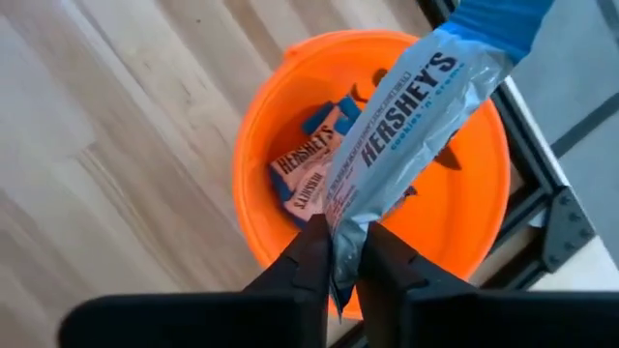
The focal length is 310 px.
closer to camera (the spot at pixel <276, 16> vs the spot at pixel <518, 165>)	The spot at pixel <276, 16>
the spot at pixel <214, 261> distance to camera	259 millimeters
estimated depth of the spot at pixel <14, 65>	222 millimeters
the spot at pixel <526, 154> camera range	295 millimeters
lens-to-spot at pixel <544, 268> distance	297 millimeters
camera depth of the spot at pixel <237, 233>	261 millimeters
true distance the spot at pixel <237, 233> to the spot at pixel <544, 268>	289 millimeters
